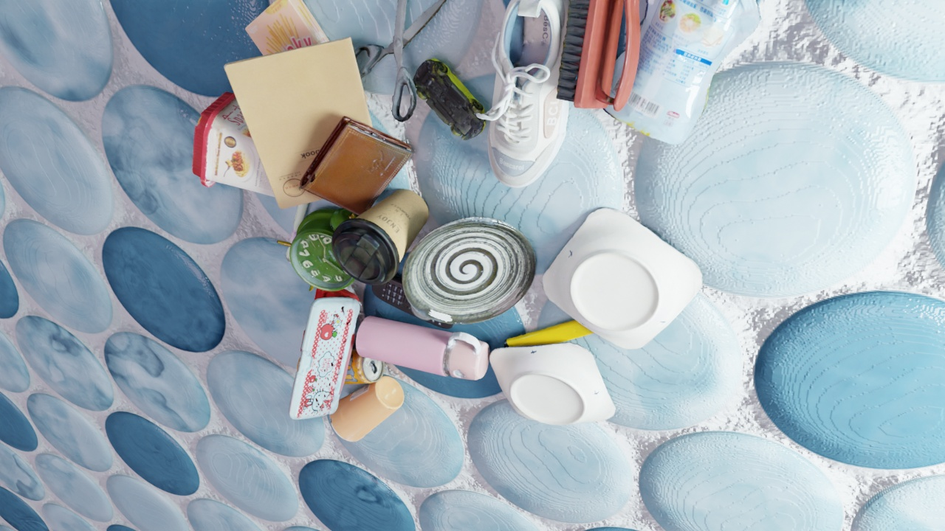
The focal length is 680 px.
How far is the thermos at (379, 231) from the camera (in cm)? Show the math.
Edges: (339, 265), (428, 210)
Actual size across the view: about 13.4 cm
Size in the image = sqrt((428 - 339)^2 + (265 - 210)^2) = 105 px
Depth = focal length * actual size / size in the image = 680 * 13.4 / 105 = 86.8 cm
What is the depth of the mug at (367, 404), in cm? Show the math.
Edges: (335, 432), (398, 381)
Actual size across the view: about 13.6 cm
Size in the image = sqrt((398 - 335)^2 + (432 - 381)^2) = 81 px
Depth = focal length * actual size / size in the image = 680 * 13.6 / 81 = 114.2 cm
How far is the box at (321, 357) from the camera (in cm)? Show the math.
Edges: (338, 296), (311, 418)
Actual size across the view: about 19.1 cm
Size in the image = sqrt((338 - 311)^2 + (418 - 296)^2) = 125 px
Depth = focal length * actual size / size in the image = 680 * 19.1 / 125 = 103.9 cm
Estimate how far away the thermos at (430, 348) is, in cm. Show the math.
Edges: (355, 336), (489, 361)
Actual size across the view: about 20.2 cm
Size in the image = sqrt((489 - 355)^2 + (361 - 336)^2) = 136 px
Depth = focal length * actual size / size in the image = 680 * 20.2 / 136 = 101.0 cm
